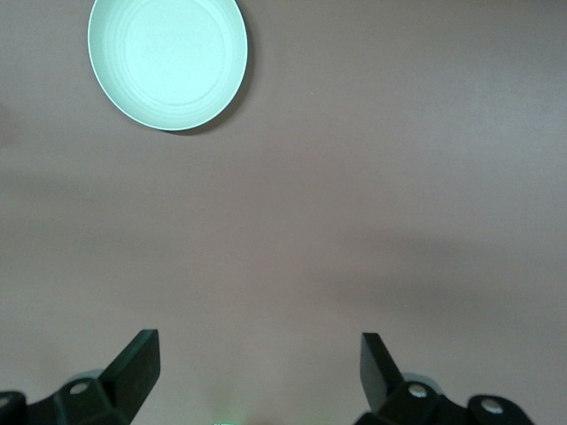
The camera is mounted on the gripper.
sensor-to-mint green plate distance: 51 centimeters
